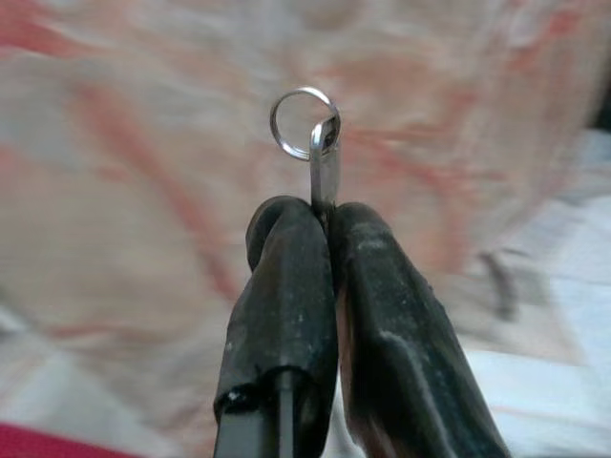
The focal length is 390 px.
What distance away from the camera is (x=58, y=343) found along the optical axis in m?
0.315

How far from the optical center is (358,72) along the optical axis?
1.169 feet

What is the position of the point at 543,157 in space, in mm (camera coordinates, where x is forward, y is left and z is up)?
(745, -472, 121)

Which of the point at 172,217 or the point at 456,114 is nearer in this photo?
the point at 172,217

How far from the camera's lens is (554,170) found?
0.794m

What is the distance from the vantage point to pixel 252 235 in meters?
0.095

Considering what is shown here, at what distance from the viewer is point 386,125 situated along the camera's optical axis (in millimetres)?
410

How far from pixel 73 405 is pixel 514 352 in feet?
3.100

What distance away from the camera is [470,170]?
0.555m

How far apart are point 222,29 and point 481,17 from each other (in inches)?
12.06

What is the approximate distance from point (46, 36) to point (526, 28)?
51.4cm

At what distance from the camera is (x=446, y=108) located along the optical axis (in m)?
0.457

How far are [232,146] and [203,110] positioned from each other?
0.039 metres

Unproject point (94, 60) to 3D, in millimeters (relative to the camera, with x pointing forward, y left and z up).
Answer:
(237, 126, 98)

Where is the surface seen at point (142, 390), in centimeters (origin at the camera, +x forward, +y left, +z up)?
(39.1, 16.1, -17.3)

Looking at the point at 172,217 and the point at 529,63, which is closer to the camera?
the point at 172,217

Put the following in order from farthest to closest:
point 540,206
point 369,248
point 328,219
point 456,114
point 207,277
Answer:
point 540,206
point 456,114
point 207,277
point 328,219
point 369,248

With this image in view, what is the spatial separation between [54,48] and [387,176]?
335mm

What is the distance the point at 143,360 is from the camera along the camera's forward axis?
1.222 ft

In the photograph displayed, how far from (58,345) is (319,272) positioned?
33.7cm

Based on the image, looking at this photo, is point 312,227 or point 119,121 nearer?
point 312,227

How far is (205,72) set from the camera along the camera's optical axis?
0.278 meters

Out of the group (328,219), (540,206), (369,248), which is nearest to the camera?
(369,248)
